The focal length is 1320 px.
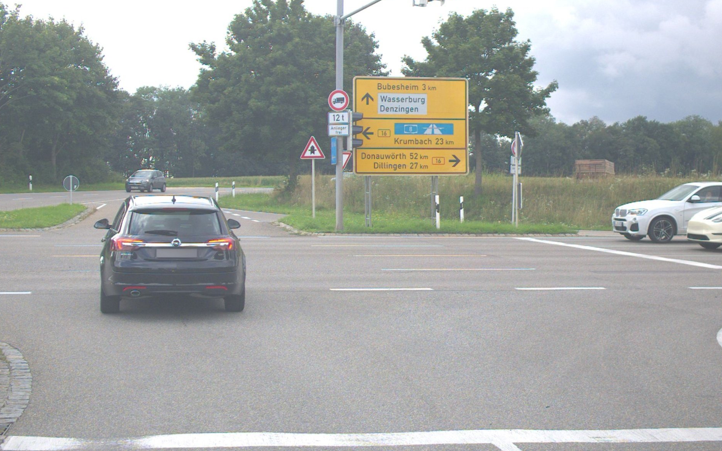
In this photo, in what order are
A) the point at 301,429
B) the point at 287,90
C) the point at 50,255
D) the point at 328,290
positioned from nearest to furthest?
the point at 301,429 → the point at 328,290 → the point at 50,255 → the point at 287,90

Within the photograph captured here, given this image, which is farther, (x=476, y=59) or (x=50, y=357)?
(x=476, y=59)

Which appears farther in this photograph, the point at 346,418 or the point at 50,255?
the point at 50,255

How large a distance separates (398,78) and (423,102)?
0.98 meters

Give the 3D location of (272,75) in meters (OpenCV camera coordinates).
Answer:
(-4.53, -7.59, 67.25)

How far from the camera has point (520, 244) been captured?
108 feet

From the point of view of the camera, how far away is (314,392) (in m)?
10.7

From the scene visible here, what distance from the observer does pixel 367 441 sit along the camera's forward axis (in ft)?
28.3

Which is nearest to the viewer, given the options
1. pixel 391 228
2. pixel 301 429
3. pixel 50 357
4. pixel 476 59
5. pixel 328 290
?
pixel 301 429

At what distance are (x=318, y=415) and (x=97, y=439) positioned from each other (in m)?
1.73

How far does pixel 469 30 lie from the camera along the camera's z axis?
55.6 metres

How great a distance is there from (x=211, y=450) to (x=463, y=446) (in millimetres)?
1611

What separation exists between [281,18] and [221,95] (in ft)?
16.5

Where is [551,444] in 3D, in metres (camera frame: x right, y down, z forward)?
(1.23, 1.41, 8.53)

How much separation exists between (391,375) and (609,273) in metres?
13.2

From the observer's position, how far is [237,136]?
224ft

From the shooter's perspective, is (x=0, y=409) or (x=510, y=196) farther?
(x=510, y=196)

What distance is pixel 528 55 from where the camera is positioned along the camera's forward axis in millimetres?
53818

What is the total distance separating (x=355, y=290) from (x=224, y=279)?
4658 mm

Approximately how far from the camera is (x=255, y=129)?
65639 mm

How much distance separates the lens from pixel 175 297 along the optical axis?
16.3 metres

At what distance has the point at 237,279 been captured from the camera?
15.8 meters

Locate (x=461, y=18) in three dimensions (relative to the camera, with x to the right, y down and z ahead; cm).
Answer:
(438, -895, 5724)
